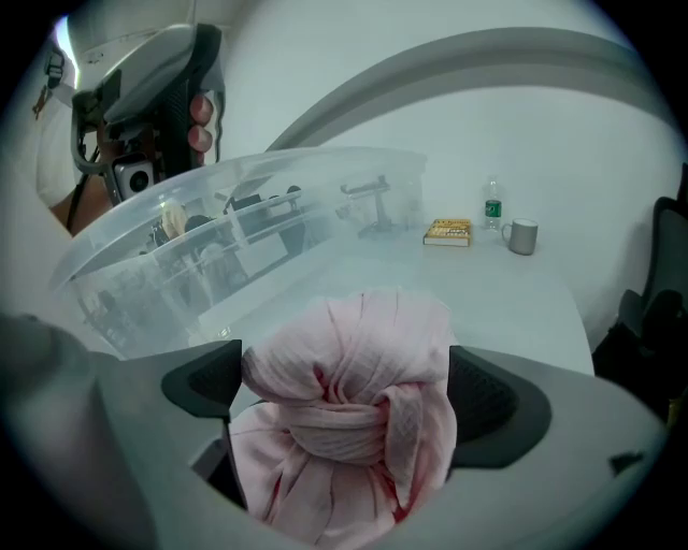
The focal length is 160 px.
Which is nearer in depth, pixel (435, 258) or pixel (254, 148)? Pixel (435, 258)
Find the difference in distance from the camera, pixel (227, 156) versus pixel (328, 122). 33.5 in
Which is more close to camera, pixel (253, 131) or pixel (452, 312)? Pixel (452, 312)
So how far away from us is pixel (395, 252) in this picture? 22.2 in
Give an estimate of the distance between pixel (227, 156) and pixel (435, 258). 102.6 in
